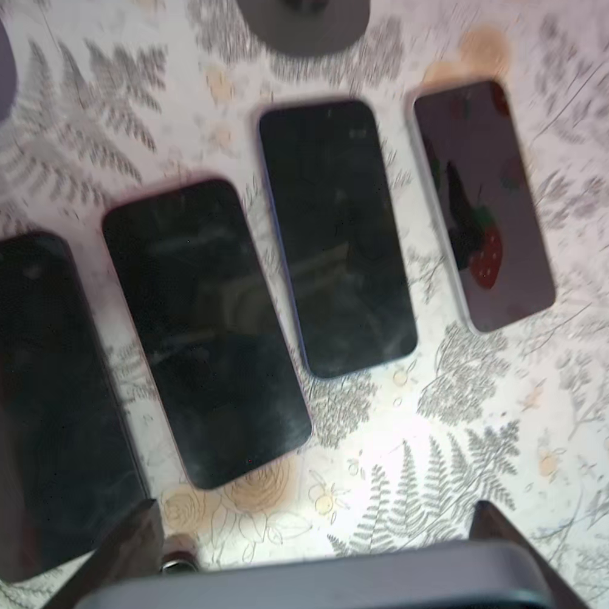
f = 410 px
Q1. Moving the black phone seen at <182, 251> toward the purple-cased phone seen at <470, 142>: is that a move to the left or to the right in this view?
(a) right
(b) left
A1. a

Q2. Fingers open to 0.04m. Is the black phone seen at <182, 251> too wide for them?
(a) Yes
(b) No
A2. a

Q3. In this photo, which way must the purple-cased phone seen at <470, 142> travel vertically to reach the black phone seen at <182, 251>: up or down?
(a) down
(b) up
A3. a

